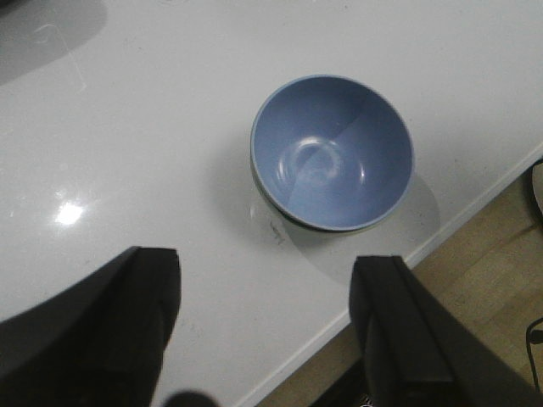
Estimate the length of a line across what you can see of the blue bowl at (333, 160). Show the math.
Real size ≈ 13.1 cm
Edge pixels: (251, 153), (412, 153)
Size in pixels = 412 − 251 = 161 px
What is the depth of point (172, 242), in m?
0.365
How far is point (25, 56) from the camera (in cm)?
44.8
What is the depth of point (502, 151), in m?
0.417
